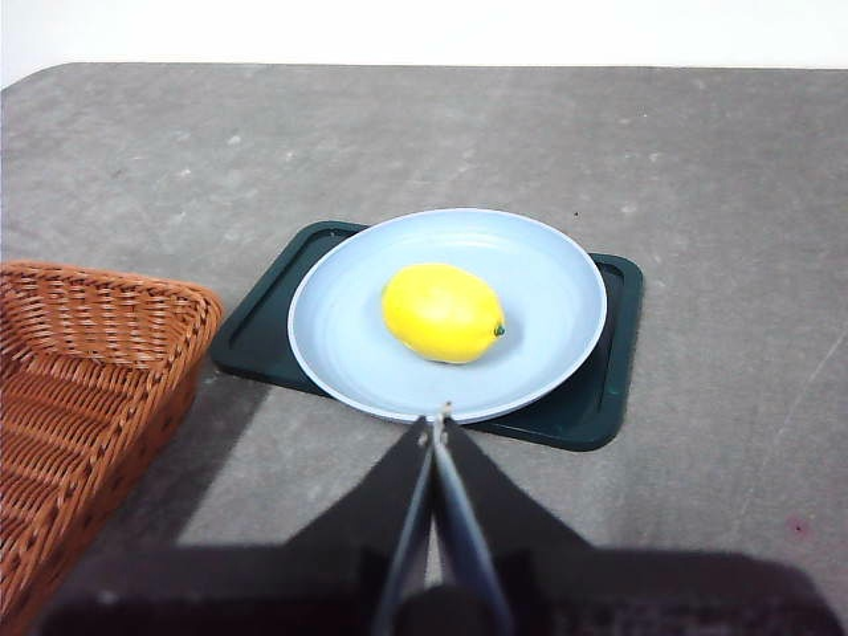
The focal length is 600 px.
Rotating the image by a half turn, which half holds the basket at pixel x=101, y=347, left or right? right
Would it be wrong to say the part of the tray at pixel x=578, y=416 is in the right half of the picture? no
